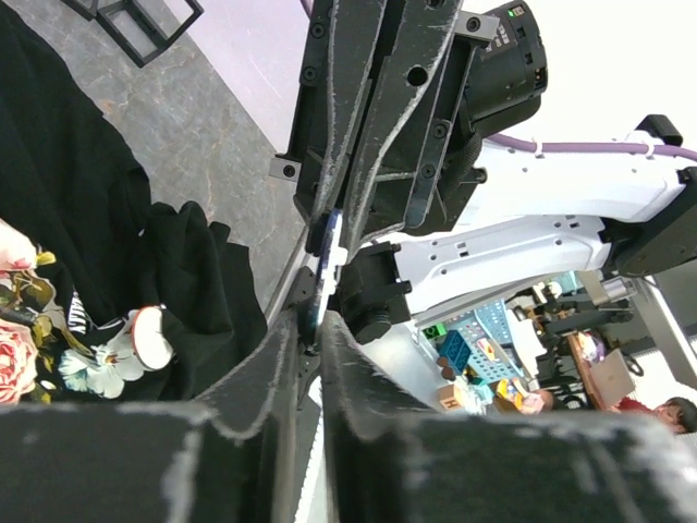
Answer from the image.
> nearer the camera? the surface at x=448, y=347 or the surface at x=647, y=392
surface at x=448, y=347
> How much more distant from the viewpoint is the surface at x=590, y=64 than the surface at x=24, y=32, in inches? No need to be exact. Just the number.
11
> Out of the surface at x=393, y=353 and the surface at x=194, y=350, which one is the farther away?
surface at x=393, y=353
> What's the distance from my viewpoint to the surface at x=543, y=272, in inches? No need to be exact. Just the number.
19
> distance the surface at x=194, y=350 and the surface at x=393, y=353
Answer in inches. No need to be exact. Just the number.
19
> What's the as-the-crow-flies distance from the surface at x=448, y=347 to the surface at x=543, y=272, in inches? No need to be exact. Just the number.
19
